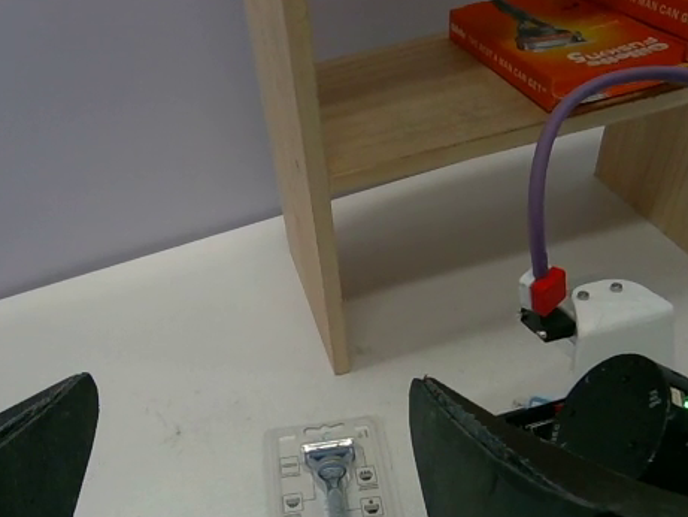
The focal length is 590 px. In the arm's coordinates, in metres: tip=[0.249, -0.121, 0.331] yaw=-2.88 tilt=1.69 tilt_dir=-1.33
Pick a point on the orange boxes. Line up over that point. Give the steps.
Orange boxes: at (561, 36)
Spot straight below the gripper: below the picture
Offset right in the picture ~ 0.214 m
Offset up in the picture ~ 0.388 m
Picture right, in the arm's axes = (cos(yaw), sin(yaw)) = (cos(-2.88), sin(-2.88)) = (-0.966, -0.259)
Picture up, in the arm's axes = (-sin(yaw), cos(yaw)) = (0.259, -0.966)
Move = offset right * picture right + offset up * picture up = 0.214 * (-0.966, -0.259) + 0.388 * (0.259, -0.966) = (-0.106, -0.430) m
Target = tip + move = (0.249, -0.121) + (-0.106, -0.430) = (0.143, -0.551) m
Length of the move = sqrt((-0.106)**2 + (-0.430)**2) = 0.443 m
Lined up already (within 0.02 m)? 0.443 >= 0.02, so no
